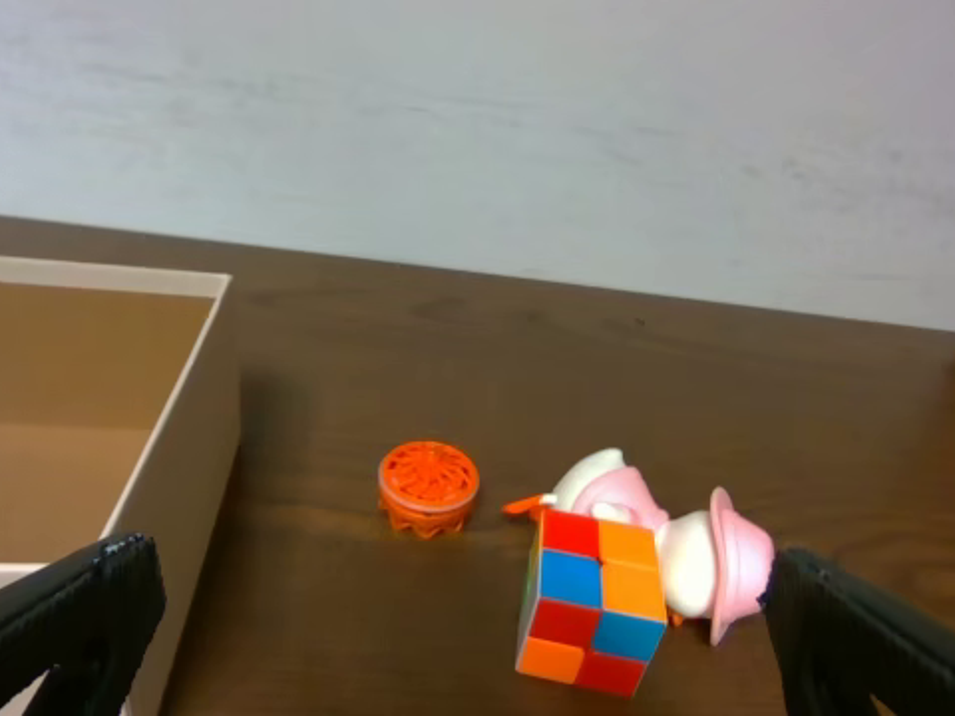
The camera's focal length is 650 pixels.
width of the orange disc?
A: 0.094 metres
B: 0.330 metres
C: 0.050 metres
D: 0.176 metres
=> C
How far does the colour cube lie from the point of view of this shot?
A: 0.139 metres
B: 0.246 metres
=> B
